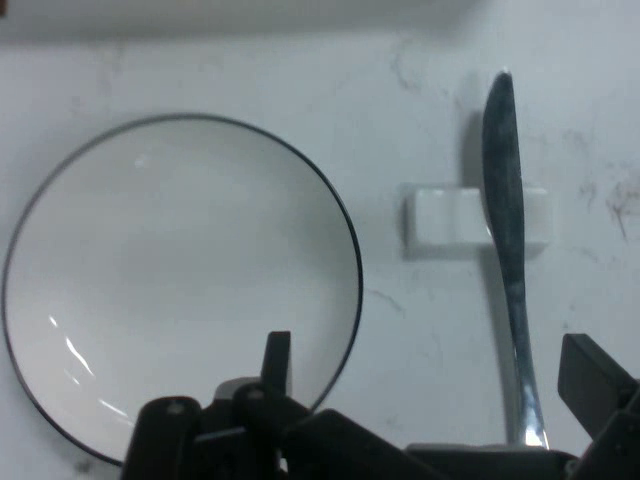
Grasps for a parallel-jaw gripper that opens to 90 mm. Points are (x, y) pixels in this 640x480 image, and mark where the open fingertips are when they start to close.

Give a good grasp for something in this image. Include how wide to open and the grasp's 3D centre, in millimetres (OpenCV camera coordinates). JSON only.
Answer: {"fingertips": [[412, 170], [565, 222]], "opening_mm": 83, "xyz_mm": [88, -23, 319]}

